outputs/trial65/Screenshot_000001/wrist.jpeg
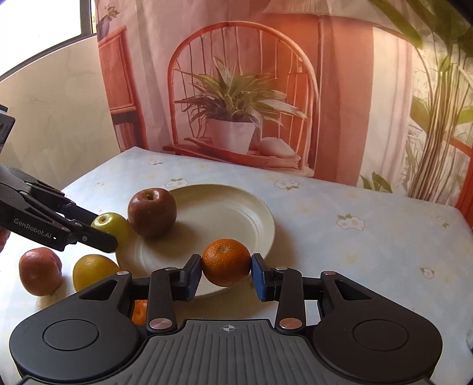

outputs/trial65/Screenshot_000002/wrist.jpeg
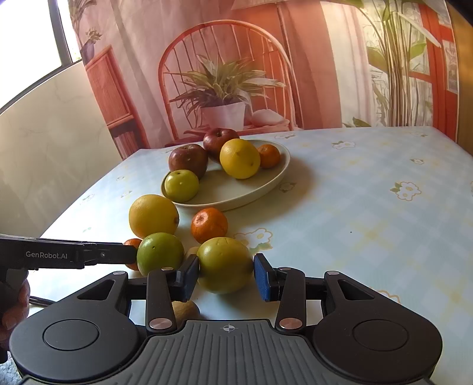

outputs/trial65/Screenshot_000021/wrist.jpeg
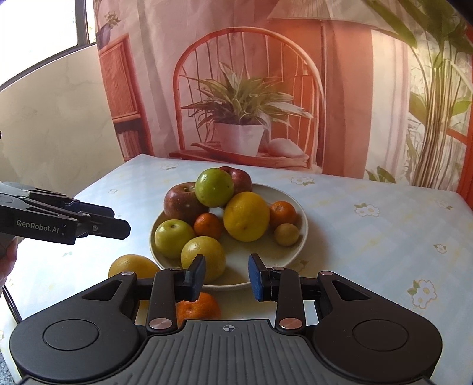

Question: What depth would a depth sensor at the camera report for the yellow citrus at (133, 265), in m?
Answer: 0.192 m

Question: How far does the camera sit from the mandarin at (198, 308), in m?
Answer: 0.173 m

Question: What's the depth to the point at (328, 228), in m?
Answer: 0.288 m

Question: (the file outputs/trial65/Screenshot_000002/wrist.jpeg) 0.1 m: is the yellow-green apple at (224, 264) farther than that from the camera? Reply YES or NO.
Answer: YES

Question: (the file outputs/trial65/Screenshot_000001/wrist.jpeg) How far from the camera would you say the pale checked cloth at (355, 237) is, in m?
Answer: 0.272 m

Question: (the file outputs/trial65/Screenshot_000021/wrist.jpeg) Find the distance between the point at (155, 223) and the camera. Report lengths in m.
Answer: 0.285 m

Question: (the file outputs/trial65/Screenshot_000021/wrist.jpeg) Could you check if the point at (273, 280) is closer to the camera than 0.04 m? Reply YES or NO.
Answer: NO

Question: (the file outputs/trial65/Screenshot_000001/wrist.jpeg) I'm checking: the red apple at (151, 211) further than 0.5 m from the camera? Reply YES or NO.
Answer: NO

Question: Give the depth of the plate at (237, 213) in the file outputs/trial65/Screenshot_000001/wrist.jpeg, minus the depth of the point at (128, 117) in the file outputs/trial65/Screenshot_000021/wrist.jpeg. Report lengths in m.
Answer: -0.364 m

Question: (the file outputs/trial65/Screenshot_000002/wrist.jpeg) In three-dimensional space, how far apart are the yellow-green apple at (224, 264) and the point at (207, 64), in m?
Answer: 0.581 m

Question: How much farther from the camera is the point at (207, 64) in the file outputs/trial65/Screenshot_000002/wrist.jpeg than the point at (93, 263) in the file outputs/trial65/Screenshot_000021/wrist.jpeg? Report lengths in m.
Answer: 0.251 m

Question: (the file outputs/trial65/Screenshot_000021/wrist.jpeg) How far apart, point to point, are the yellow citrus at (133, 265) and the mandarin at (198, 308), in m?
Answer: 0.074 m

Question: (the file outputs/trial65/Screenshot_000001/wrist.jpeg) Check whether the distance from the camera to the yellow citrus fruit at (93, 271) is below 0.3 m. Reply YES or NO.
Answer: YES

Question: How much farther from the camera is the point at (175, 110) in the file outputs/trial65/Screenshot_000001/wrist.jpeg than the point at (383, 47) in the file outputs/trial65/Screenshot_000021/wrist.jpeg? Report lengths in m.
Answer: 0.304 m

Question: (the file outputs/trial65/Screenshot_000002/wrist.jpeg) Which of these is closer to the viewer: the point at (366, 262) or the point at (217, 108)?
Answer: the point at (366, 262)

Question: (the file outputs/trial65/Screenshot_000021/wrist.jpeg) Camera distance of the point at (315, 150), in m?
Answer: 0.489 m

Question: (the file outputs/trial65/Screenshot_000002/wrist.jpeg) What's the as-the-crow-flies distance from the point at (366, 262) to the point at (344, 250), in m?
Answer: 0.025 m

